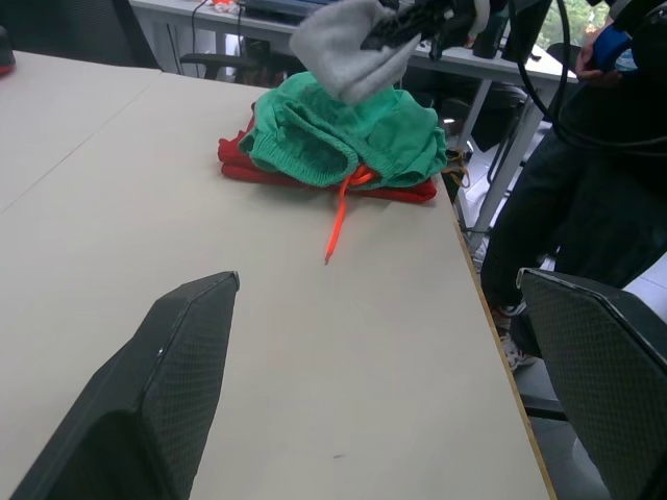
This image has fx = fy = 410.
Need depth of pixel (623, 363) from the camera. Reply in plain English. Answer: Its depth is about 6.5 cm.
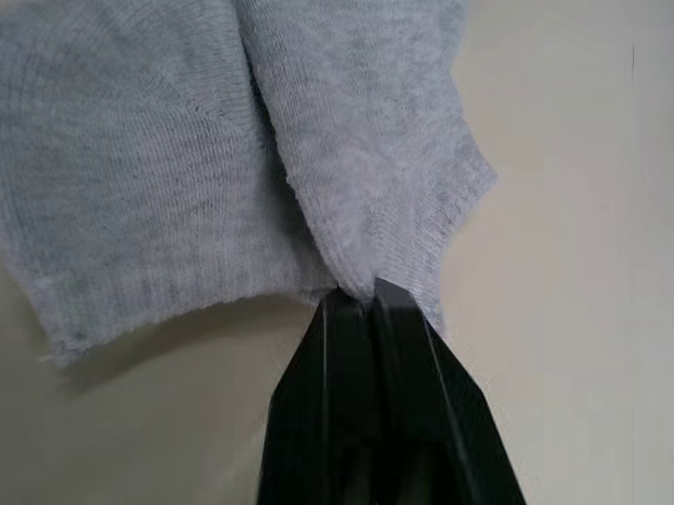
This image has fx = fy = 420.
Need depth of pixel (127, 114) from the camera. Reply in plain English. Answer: Its depth is about 8.1 cm.
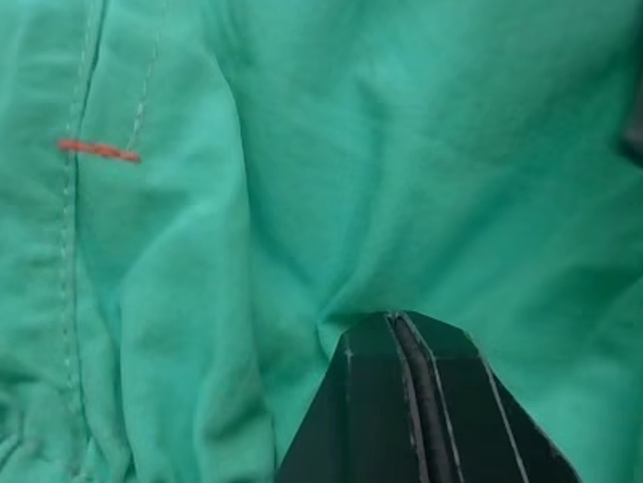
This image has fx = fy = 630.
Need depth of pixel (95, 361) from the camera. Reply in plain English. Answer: Its depth is about 8.6 cm.
